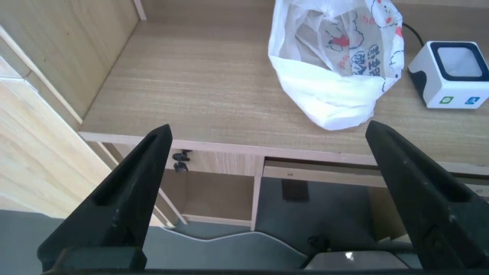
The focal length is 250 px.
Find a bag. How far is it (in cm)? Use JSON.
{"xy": [337, 42], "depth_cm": 54.9}
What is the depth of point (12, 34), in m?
0.300
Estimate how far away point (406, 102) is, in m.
0.465
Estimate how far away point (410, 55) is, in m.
0.535
